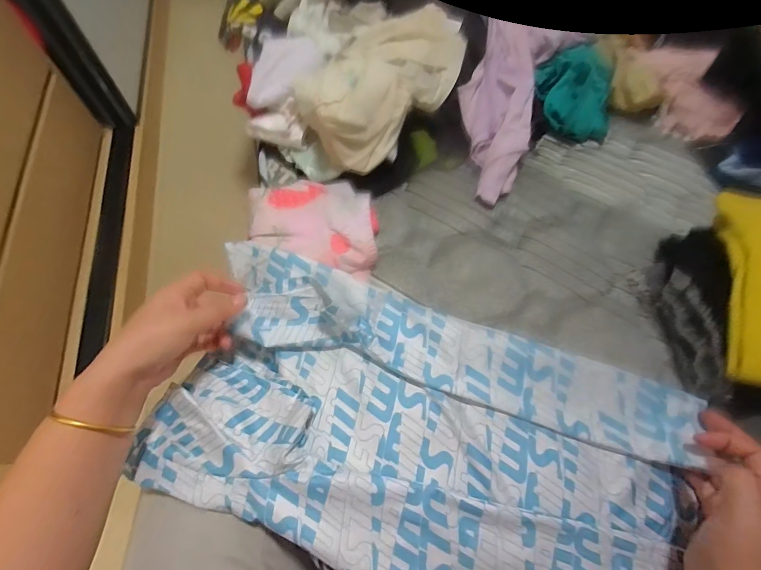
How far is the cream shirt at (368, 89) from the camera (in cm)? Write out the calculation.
Endpoints: (320, 144), (458, 23)
Real span: about 25.9 cm
Apparent span = sqrt((458 - 320)^2 + (144 - 23)^2) = 184 px
Focal length: about 380 px
Depth = focal length * real span / apparent span = 380 * 25.9 / 184 = 53.5 cm
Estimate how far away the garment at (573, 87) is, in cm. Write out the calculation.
Endpoints: (579, 45), (578, 143)
Real span: about 15.8 cm
Apparent span = sqrt((579 - 578)^2 + (143 - 45)^2) = 98 px
Depth = focal length * real span / apparent span = 380 * 15.8 / 98 = 61.3 cm
